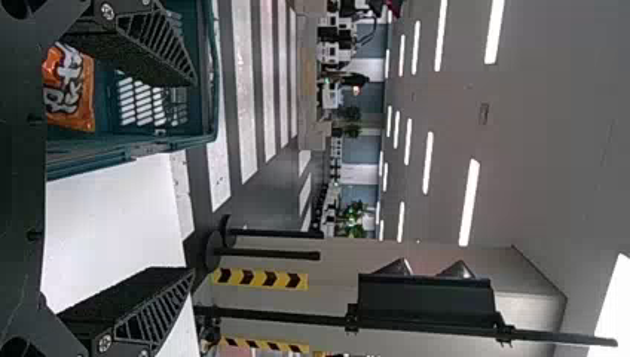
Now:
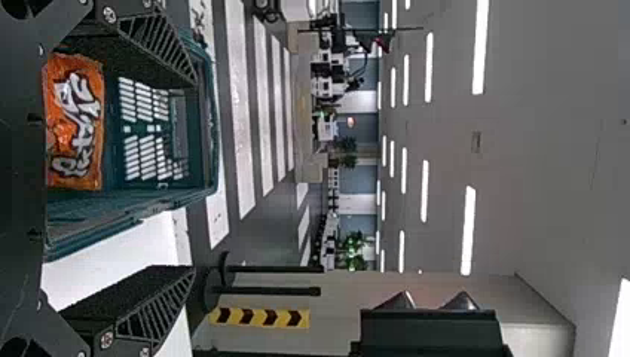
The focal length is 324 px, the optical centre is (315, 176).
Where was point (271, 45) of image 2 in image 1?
[277, 6]
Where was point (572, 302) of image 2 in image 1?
[566, 275]
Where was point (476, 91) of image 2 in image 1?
[488, 61]
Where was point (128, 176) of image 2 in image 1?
[123, 121]
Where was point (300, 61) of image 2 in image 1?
[307, 24]
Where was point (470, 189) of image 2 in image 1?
[474, 162]
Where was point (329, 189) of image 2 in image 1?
[331, 158]
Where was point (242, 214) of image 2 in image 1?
[244, 179]
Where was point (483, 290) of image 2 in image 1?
[480, 261]
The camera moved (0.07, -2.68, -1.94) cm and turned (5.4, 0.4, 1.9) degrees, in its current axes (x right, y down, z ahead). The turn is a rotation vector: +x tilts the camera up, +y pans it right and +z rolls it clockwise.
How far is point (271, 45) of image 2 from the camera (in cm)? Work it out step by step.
Match in image 1: (277, 6)
Lens distortion: small
With the camera's turn undone = (277, 6) rotated by (-5.4, -0.4, -1.9) degrees = (271, 44)
Shift in y = 44 − 45 = -1 px, too small to triangulate
Depth by eye ≈ 471.0 cm
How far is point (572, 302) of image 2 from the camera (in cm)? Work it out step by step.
Match in image 1: (566, 275)
Lens distortion: small
With the camera's turn undone = (566, 275) rotated by (-5.4, -0.4, -1.9) degrees = (574, 300)
Shift in x = 574 − 572 = 2 px, too small to triangulate
Depth by eye ≈ 228.5 cm
